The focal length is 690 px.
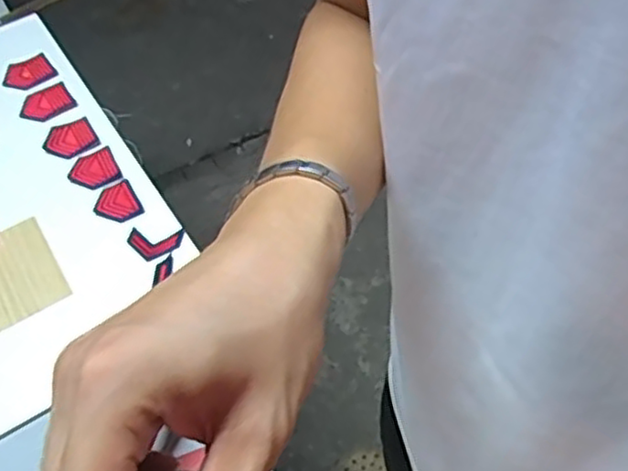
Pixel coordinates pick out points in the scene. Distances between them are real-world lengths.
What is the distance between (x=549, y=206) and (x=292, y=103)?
149 mm

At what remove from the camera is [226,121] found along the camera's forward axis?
1.94m

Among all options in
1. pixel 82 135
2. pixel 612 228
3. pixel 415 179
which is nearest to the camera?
pixel 612 228

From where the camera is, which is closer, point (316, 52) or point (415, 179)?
point (415, 179)

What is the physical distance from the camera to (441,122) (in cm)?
29.6

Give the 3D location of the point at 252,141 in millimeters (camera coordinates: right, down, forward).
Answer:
(-164, -254, 1856)

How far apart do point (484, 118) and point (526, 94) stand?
28 millimetres

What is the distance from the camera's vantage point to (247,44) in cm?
213.0

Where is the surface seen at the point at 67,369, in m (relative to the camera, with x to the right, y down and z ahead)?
(-0.074, 0.040, 0.208)

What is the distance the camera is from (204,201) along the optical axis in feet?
5.66

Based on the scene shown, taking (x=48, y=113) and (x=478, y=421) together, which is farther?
(x=48, y=113)

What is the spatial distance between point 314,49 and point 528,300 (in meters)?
0.18

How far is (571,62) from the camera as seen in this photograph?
22.4cm

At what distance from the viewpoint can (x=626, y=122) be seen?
0.21m

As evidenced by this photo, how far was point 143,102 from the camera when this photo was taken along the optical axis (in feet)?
6.49

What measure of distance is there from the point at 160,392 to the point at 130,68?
6.507ft

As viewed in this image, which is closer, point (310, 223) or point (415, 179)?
point (310, 223)

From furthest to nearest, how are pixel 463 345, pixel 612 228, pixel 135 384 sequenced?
pixel 463 345 > pixel 612 228 > pixel 135 384

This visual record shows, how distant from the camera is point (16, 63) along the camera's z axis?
101.5 cm

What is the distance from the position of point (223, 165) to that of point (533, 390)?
156.1 cm

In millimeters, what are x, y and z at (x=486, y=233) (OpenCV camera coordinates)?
(78, -1, 309)

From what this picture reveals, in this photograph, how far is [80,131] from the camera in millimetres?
914

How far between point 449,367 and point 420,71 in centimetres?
17.7
